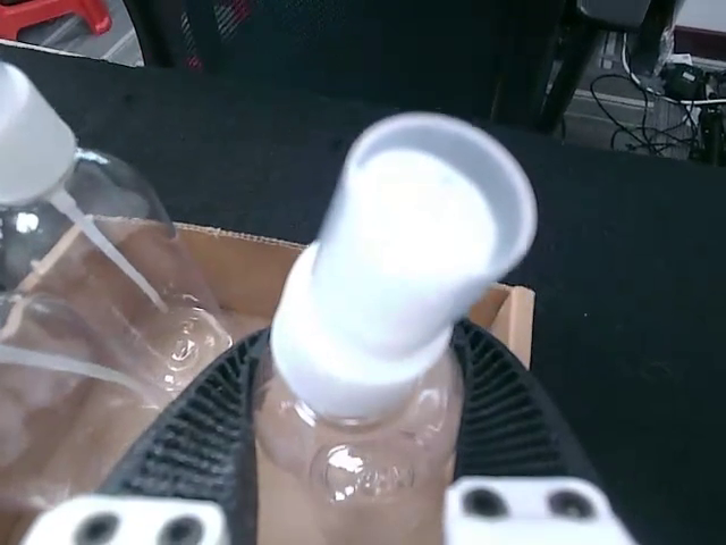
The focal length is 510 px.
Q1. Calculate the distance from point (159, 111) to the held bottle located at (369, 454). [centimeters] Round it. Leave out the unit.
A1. 23

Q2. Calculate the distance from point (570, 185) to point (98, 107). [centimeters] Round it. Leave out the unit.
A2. 25

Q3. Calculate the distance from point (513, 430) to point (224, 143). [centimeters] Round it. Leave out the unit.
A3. 21

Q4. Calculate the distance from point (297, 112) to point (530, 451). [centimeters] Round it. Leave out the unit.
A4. 22

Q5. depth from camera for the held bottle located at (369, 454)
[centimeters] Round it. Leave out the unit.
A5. 10

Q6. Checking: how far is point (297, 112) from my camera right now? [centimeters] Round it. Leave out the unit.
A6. 27

